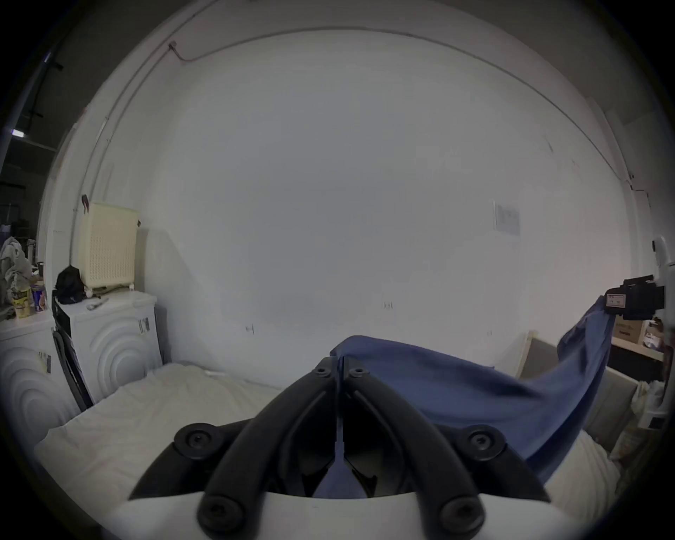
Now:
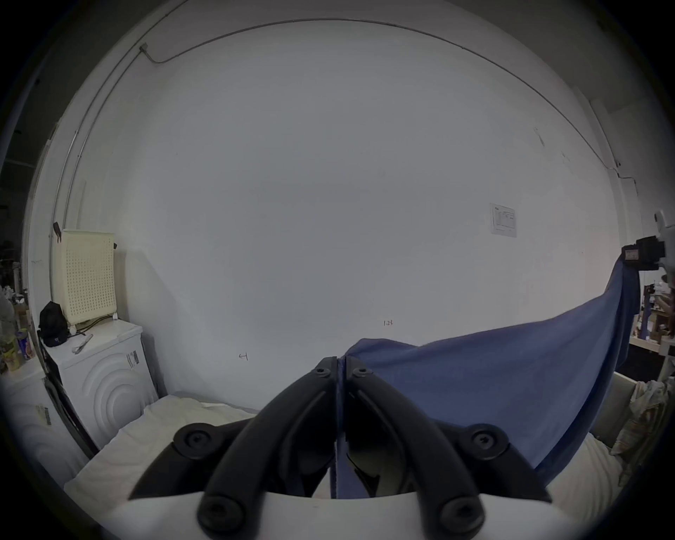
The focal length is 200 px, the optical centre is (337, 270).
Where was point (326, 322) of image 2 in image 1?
[330, 301]
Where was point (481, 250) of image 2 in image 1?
[482, 246]
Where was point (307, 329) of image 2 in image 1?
[312, 306]
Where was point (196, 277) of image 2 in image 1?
[215, 253]
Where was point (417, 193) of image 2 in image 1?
[421, 189]
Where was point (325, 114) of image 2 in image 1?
[341, 116]
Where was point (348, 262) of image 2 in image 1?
[353, 246]
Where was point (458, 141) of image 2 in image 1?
[464, 143]
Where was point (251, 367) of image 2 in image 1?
[256, 340]
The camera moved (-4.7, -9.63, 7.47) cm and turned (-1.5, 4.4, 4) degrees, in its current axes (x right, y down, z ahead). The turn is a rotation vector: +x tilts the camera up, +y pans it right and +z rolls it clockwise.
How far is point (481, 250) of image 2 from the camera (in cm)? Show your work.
In image 1: (482, 246)
Lens distortion: too large to triangulate
Depth by eye ≈ 82.6 cm
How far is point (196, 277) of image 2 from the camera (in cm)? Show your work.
In image 1: (215, 253)
Lens distortion: too large to triangulate
Depth by eye ≈ 78.8 cm
